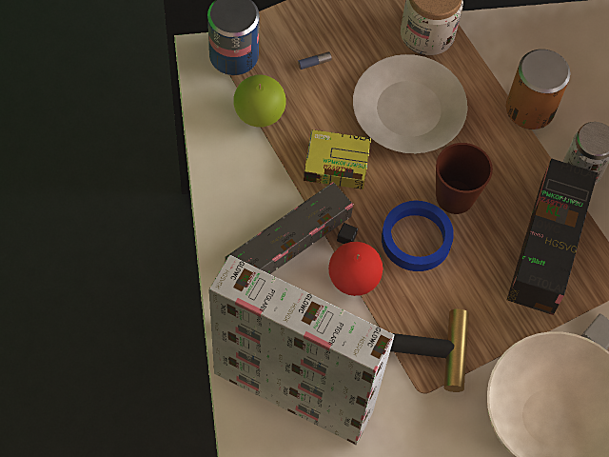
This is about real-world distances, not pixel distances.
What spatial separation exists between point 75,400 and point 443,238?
112.6cm

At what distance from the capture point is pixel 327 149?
6.235 ft

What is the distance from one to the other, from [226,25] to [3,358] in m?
1.144

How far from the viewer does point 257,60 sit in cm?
198.7

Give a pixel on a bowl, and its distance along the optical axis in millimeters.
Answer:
[551, 397], 1780 millimeters

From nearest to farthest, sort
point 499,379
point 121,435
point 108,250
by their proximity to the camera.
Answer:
point 499,379 → point 121,435 → point 108,250

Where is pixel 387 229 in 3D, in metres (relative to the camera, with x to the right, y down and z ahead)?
(0.116, 0.002, 1.853)

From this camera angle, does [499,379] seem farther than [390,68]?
No

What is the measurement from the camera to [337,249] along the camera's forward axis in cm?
180.7

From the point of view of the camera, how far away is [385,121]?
1952mm

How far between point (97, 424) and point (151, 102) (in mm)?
765

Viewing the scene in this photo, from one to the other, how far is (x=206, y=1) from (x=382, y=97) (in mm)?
471

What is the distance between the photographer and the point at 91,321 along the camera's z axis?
109.74 inches

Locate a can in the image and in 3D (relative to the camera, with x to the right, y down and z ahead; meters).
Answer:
[538,89], at (0.329, -0.196, 1.864)

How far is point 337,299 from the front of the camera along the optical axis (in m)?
1.834

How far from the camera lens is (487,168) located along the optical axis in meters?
1.840

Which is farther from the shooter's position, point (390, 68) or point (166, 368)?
point (166, 368)

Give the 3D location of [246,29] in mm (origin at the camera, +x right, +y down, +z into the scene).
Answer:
(-82, -282, 1886)

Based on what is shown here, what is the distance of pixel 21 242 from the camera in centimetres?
286.0
